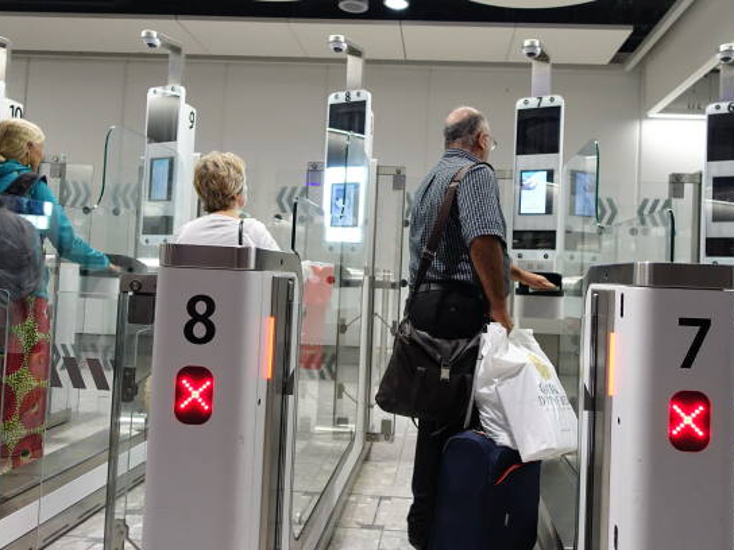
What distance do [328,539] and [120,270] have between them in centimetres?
135

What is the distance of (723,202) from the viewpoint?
3.95 m

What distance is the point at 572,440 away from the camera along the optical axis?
2150 millimetres

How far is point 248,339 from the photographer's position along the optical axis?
5.17ft

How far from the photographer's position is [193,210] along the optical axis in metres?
4.78

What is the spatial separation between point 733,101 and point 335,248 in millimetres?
2273

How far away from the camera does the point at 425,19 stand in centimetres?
650

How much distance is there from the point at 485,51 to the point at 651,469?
6.00 metres

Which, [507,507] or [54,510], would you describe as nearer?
[507,507]

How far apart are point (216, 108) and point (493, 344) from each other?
6.34 meters

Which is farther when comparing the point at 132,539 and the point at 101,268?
the point at 101,268

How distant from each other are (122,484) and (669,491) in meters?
1.45

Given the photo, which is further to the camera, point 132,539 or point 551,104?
point 551,104

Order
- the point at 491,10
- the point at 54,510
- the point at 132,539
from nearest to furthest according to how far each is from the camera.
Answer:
1. the point at 132,539
2. the point at 54,510
3. the point at 491,10

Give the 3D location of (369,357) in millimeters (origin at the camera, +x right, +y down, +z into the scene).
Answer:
(11, 466, 4219)

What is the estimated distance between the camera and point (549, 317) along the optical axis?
3.64 meters

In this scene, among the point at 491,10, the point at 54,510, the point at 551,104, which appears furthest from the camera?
the point at 491,10

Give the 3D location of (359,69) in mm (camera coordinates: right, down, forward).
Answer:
(-40, -1119, 4082)

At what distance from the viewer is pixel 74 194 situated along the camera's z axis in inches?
220

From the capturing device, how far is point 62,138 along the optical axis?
25.9ft

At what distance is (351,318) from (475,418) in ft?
4.57

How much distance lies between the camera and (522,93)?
7561mm

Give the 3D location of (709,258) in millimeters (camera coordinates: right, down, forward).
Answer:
(1822, -90, 4003)
